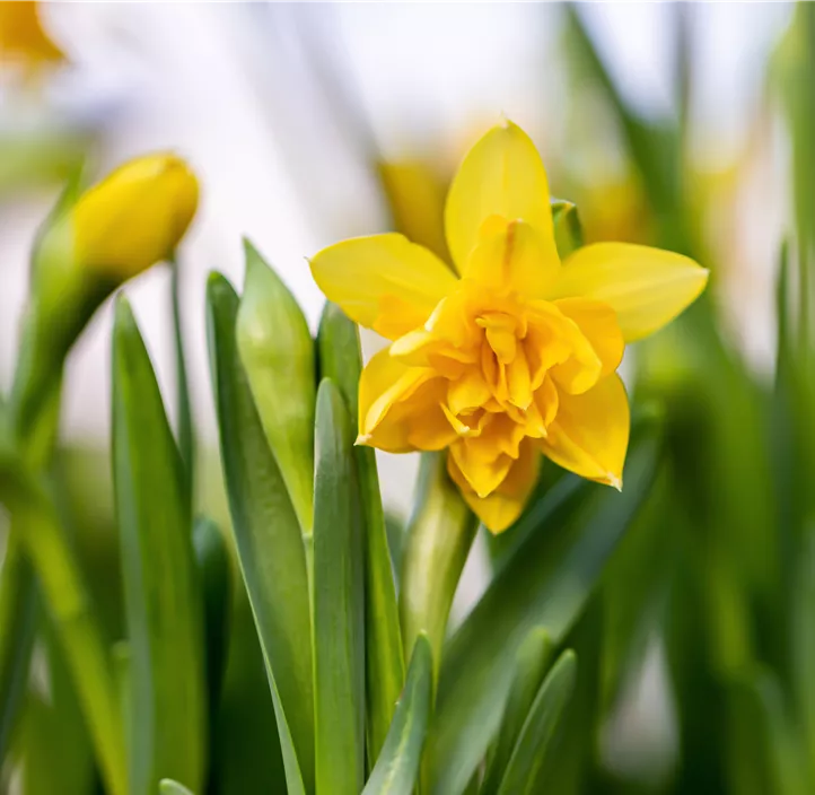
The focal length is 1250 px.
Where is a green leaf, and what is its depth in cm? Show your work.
Location: (373, 543)
Edge pixels: (335, 306), (376, 757)
Size in pixels = √((376 - 335)² + (757 - 306)²) = 453 px
Actual size ≈ 6.2 cm
Depth = focal length · actual size / size in pixels = 1250 · 6.2 / 453 = 17.1 cm
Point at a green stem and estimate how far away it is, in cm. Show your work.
Location: (182, 384)
Edge pixels: (173, 260), (191, 499)
Size in pixels = √((191 - 173)² + (499 - 260)²) = 240 px
Actual size ≈ 3.9 cm
Depth = focal length · actual size / size in pixels = 1250 · 3.9 / 240 = 20.3 cm
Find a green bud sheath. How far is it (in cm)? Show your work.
Location: (281, 376)
Edge pixels: (247, 241), (308, 532)
Size in pixels = √((308 - 247)² + (532 - 241)²) = 297 px
Actual size ≈ 4.1 cm
Depth = focal length · actual size / size in pixels = 1250 · 4.1 / 297 = 17.3 cm
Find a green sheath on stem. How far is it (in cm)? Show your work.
Location: (434, 557)
Edge pixels: (434, 676), (443, 455)
Size in pixels = √((443 - 434)² + (676 - 455)²) = 221 px
Actual size ≈ 3.1 cm
Depth = focal length · actual size / size in pixels = 1250 · 3.1 / 221 = 17.5 cm
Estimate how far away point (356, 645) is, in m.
0.17
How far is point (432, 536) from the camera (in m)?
0.17
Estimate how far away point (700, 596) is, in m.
0.25
